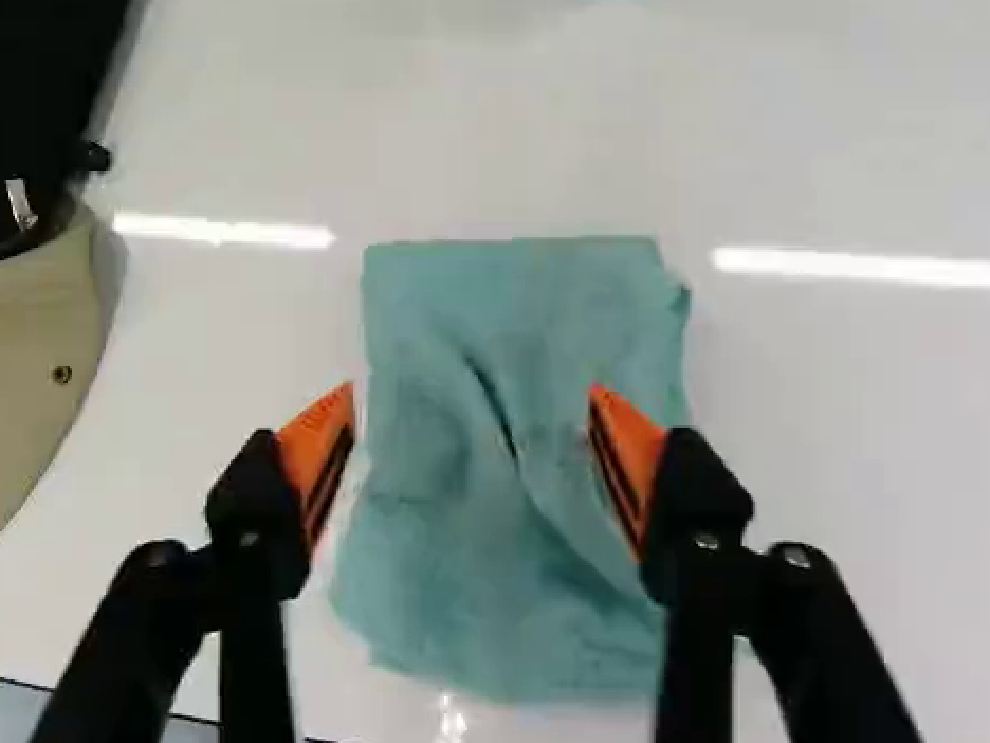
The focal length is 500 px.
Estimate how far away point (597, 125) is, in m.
0.321
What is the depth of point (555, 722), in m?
0.228
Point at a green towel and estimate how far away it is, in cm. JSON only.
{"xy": [483, 581], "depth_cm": 23.3}
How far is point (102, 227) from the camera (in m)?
0.336
